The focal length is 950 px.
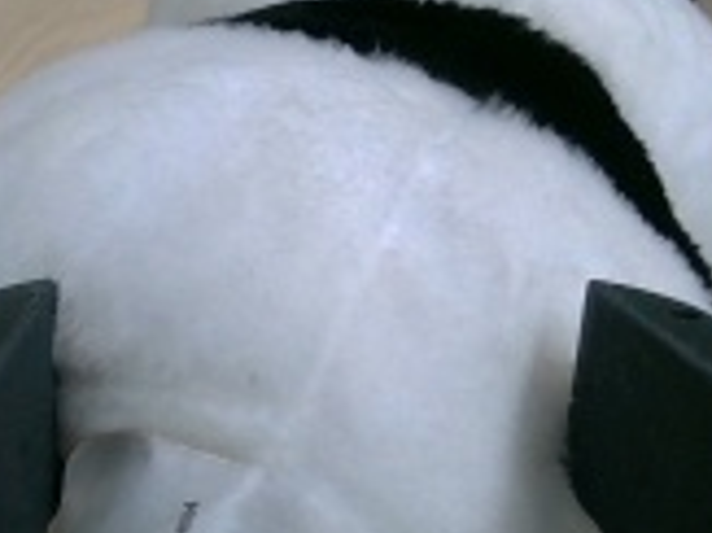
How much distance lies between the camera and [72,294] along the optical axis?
0.323 feet

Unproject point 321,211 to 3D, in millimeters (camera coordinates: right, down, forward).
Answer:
(-5, -7, 122)

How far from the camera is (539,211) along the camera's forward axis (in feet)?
0.40

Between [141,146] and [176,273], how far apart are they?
0.070ft

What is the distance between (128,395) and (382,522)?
0.03m

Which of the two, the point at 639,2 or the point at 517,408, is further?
the point at 639,2

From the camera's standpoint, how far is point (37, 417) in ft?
0.29

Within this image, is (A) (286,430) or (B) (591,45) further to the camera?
(B) (591,45)

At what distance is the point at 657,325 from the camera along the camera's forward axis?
9.1 centimetres

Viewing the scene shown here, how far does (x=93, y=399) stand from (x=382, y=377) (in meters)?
0.03

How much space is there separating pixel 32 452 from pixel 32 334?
0.44 inches

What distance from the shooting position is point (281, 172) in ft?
0.41

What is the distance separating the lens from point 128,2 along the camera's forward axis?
30.6 centimetres

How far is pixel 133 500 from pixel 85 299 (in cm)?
2.2

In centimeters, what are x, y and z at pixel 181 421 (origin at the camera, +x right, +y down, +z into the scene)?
(-1.8, 1.6, 9.3)

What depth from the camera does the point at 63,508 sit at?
93 mm

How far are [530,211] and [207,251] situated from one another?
4.3 cm

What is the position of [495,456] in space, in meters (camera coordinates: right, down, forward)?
(0.014, 0.020, 0.100)

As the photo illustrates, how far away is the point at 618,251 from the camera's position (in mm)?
128

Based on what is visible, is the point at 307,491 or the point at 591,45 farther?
the point at 591,45

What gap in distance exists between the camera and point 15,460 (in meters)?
0.08
